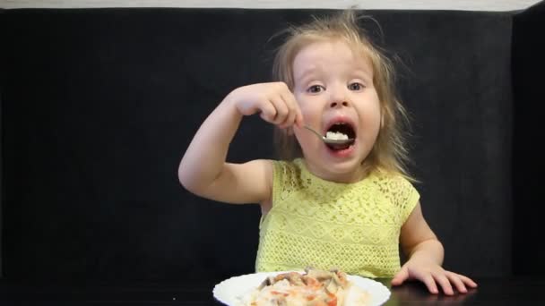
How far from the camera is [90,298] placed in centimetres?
68

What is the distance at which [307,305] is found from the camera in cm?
59

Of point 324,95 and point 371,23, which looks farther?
point 371,23

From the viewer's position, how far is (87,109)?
1136 millimetres

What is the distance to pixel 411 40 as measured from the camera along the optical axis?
3.92 ft

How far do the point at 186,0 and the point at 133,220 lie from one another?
51cm

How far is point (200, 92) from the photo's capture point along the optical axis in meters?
1.16

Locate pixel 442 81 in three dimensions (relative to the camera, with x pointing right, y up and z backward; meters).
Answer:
(0.35, 0.15, -1.20)

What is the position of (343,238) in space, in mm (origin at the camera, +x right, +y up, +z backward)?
(113, -136, -924)

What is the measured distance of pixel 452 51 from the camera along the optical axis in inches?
47.4

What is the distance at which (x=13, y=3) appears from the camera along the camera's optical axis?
129cm

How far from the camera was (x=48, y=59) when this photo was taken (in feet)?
3.72

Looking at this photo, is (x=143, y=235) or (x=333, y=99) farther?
(x=143, y=235)

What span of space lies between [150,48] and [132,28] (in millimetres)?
54

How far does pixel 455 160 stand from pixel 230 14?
1.79 feet

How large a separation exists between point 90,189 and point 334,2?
67 cm

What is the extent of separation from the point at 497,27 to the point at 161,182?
0.76m

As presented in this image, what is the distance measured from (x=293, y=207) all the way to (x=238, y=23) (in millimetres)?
427

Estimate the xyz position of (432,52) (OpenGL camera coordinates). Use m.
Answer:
(0.33, 0.21, -1.20)

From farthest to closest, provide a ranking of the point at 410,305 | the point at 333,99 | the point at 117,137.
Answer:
the point at 117,137
the point at 333,99
the point at 410,305

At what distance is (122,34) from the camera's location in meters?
1.15

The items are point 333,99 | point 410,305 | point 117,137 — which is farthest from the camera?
point 117,137
